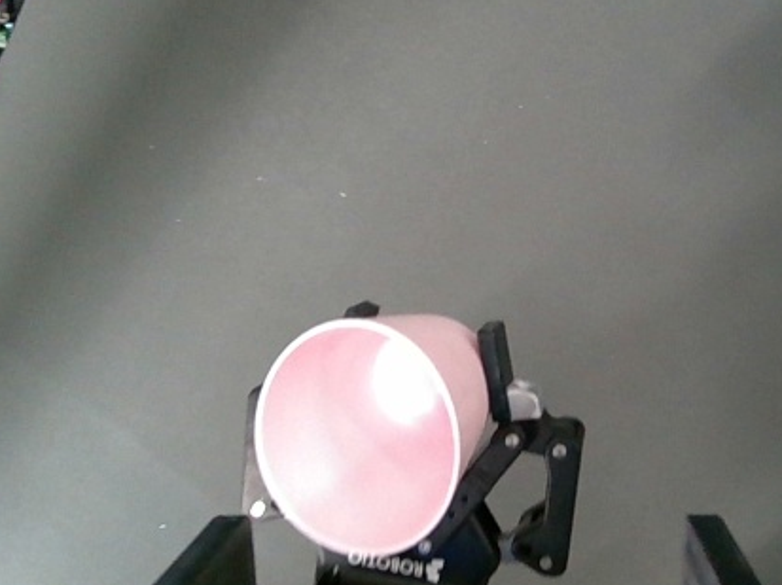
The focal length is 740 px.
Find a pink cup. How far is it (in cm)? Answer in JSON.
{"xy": [373, 404], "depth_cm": 28.2}
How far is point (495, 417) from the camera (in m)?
0.285
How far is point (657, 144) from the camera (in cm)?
57.7
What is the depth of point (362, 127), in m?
0.615
